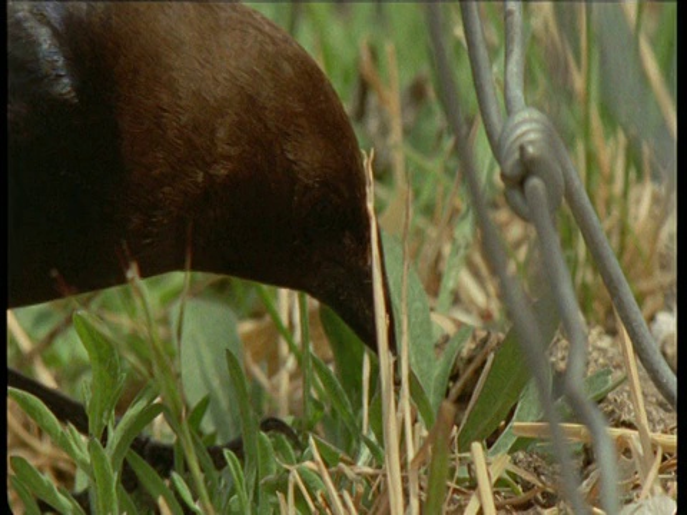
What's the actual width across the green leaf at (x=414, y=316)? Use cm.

0.5 cm

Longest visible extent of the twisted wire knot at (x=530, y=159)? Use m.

0.012 m

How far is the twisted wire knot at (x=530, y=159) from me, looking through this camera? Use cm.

22.5 cm

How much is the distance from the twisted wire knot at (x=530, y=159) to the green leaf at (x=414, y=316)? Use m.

0.098 m

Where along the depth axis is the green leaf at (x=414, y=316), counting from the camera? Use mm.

320 mm

